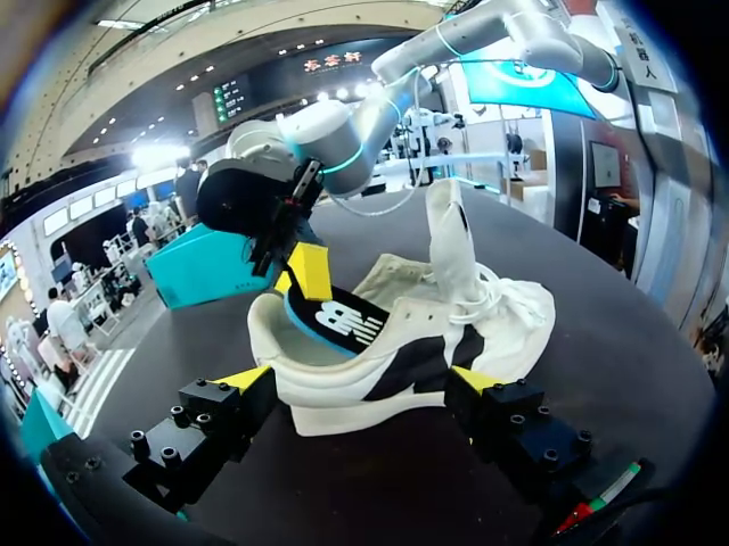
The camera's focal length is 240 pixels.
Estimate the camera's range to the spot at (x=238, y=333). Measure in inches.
13.1 in.
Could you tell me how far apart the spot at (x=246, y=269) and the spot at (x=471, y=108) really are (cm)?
485.2 cm.
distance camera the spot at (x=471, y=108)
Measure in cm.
333.0 cm.
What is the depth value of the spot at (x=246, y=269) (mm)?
418 mm.
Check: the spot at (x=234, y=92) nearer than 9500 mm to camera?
Yes.
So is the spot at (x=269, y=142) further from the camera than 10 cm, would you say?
Yes.
